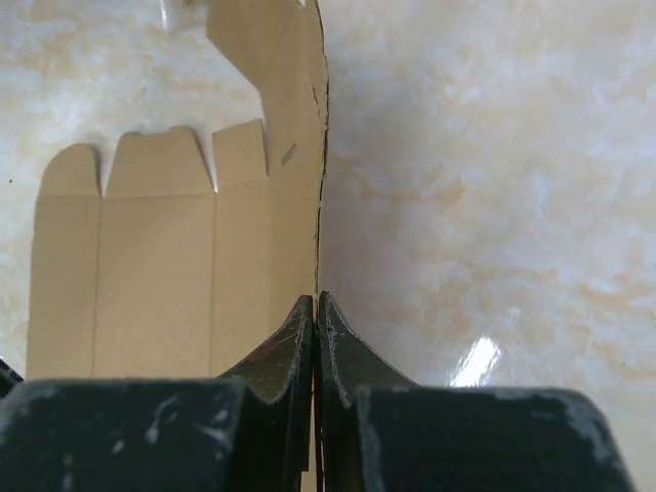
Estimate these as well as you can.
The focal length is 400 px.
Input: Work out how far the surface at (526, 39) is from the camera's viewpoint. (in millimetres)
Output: 256 millimetres.
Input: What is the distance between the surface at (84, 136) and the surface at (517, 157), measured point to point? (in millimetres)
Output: 310 millimetres.
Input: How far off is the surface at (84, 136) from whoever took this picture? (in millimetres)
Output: 303 millimetres.
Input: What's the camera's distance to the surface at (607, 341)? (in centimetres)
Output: 23 centimetres.
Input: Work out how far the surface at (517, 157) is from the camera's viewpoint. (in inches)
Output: 10 inches.
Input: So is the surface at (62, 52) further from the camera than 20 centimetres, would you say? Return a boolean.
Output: True
